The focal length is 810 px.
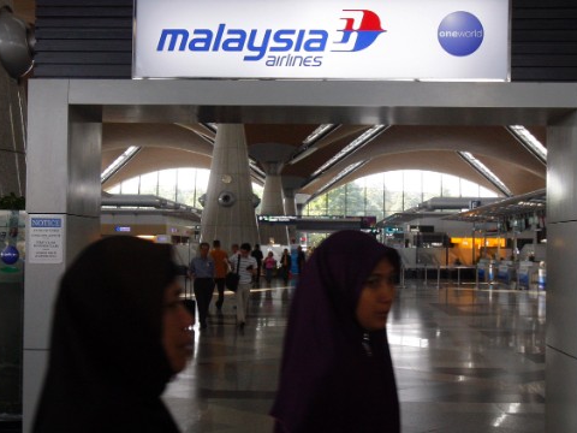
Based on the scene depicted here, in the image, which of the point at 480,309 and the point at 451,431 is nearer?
the point at 451,431

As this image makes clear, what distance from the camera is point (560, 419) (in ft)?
21.6

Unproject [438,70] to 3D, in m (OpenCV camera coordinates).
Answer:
(1.17, -1.14, 6.28)

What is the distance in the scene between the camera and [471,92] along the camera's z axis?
625 centimetres

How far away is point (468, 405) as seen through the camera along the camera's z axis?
8.27 meters

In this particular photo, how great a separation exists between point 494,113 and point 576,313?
5.59ft

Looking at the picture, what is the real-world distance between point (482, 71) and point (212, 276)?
31.9 ft

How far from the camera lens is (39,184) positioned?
6.49 meters

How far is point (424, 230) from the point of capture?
42.2 metres

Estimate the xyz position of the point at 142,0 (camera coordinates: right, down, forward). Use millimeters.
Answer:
(-1158, -1712, 6430)

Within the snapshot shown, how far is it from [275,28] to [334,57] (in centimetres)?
51

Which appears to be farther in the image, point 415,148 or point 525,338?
point 415,148

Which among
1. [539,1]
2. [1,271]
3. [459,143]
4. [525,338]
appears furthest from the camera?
[459,143]

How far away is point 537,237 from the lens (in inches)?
1355

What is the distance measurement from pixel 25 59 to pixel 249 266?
337 inches

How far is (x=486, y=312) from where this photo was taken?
2031 centimetres

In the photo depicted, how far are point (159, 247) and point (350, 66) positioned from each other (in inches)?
189

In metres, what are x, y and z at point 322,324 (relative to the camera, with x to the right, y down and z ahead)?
(0.12, 0.38, 2.84)

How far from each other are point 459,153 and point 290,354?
72.7 m

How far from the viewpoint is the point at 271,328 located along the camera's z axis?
15.4m

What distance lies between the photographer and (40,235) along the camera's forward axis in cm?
651

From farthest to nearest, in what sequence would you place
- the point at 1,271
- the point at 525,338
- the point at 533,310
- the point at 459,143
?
the point at 459,143, the point at 533,310, the point at 525,338, the point at 1,271

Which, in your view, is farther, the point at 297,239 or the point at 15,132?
the point at 297,239
